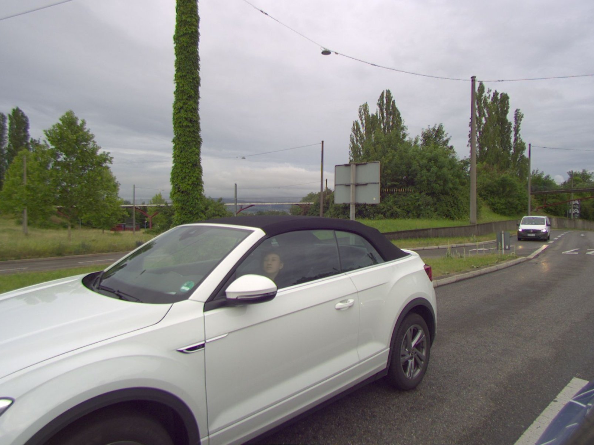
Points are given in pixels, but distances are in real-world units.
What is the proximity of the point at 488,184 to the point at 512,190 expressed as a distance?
305 centimetres

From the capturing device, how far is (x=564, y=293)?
7866mm

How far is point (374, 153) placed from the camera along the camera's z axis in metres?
34.7

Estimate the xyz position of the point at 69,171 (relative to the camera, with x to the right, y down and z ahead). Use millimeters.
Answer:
(-18508, -4019, 29312)

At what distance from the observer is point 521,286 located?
28.4 ft

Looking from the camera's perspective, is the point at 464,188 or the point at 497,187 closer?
the point at 464,188

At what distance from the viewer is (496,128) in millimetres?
70230

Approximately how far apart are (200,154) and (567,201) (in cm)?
8452

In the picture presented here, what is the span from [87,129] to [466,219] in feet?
106

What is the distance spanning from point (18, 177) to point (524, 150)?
79163 mm

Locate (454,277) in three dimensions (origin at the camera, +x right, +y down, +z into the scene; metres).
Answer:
(3.94, 1.32, 9.37)

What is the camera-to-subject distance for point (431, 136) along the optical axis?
3705 centimetres

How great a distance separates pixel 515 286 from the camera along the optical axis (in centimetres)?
856

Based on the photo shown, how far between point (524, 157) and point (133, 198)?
2946 inches

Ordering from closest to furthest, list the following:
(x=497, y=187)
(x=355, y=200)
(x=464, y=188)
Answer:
(x=355, y=200) → (x=464, y=188) → (x=497, y=187)

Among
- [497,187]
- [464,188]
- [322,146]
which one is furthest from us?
[497,187]

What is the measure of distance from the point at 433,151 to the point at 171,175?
26235mm

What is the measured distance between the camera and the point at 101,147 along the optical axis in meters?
31.8

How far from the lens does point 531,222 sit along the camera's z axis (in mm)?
28675

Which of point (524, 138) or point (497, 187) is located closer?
point (497, 187)

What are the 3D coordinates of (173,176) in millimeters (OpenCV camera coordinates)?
(-4817, -1716, 14184)

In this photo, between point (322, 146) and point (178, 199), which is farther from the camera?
point (322, 146)

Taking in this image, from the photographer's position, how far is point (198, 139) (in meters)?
14.4
